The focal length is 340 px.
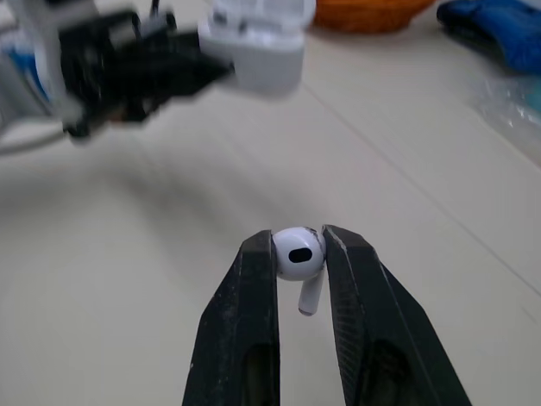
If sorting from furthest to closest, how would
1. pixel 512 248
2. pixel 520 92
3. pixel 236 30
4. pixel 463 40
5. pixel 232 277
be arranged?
1. pixel 463 40
2. pixel 520 92
3. pixel 512 248
4. pixel 236 30
5. pixel 232 277

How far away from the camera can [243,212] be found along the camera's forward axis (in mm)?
296

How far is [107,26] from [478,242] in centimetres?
32.3

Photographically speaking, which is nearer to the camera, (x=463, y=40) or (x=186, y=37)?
(x=186, y=37)

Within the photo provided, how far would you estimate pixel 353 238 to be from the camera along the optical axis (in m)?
0.087

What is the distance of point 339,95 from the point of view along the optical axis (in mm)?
419

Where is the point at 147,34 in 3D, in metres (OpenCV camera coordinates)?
(-0.075, -0.103, 0.204)

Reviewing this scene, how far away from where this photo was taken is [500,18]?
17.60 inches

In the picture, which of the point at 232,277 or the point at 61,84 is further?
the point at 61,84

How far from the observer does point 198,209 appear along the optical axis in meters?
0.296

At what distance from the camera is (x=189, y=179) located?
12.52 inches

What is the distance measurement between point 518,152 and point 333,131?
209mm

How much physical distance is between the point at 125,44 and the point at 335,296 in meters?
0.195

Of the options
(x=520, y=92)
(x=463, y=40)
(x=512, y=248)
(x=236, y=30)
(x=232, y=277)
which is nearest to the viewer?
(x=232, y=277)

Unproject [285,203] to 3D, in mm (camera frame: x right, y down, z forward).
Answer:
(14, 1, 304)

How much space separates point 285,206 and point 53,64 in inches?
7.68

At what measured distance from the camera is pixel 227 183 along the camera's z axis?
0.317 metres

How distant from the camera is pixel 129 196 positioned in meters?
0.301

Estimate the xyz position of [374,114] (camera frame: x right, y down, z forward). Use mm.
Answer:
(124, -106, 397)

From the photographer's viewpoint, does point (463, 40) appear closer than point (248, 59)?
No

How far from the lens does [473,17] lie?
484mm

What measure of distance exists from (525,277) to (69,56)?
362mm

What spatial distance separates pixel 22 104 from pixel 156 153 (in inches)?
4.86
